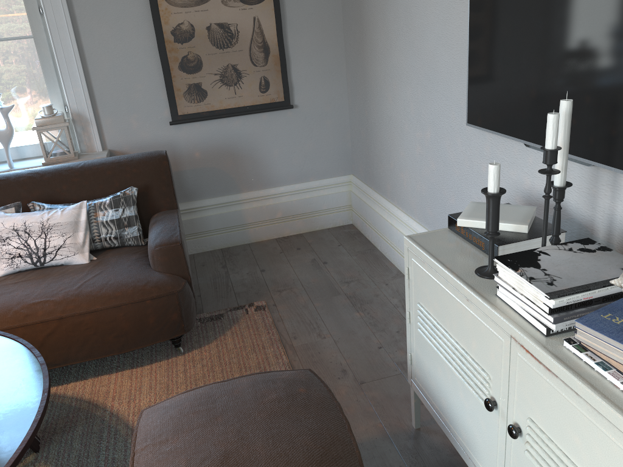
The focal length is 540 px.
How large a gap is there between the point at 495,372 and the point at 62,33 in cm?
292

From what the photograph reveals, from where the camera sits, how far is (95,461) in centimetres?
195

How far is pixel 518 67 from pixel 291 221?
2.22m

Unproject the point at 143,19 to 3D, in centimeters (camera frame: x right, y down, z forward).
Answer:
(-98, -123, 313)

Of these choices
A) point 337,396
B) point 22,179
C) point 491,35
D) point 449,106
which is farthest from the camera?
point 22,179

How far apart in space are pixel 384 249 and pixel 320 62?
127 cm

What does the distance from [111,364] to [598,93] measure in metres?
2.24

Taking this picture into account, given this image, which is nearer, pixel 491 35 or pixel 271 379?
pixel 271 379

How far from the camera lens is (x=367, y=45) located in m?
3.10

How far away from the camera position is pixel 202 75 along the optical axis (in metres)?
3.29

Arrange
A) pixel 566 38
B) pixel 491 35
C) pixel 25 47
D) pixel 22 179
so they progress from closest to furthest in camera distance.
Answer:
pixel 566 38 < pixel 491 35 < pixel 22 179 < pixel 25 47

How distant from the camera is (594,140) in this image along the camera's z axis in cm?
150

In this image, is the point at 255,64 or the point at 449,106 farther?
the point at 255,64

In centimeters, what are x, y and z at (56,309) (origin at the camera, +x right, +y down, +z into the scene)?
(-107, 33, 225)

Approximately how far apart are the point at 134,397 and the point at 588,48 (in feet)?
6.81

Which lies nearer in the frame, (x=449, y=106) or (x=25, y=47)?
(x=449, y=106)

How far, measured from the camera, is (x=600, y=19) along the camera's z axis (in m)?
1.41

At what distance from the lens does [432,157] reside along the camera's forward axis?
2566 millimetres

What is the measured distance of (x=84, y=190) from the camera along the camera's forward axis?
2.77 meters

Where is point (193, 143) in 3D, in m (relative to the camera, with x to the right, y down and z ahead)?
(-0.75, -0.56, 3.45)

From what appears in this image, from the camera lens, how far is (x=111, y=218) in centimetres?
266

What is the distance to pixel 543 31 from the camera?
1.62 meters

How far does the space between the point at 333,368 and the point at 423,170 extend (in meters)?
1.07
